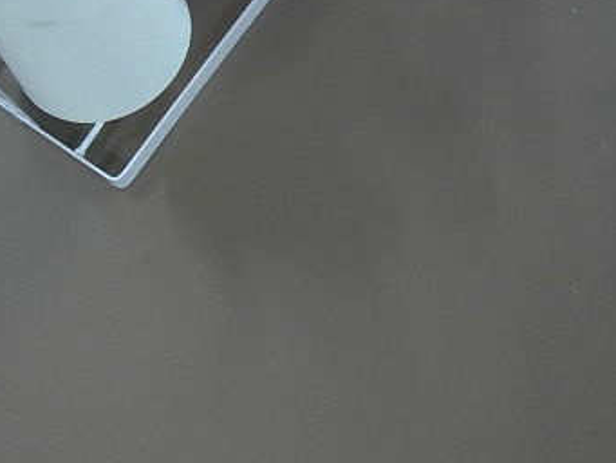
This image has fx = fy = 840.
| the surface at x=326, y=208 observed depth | 0.415 m. |
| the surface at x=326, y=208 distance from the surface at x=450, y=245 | 0.063 m. |
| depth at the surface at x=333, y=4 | 0.439 m. |
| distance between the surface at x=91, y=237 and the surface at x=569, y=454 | 0.251 m. |
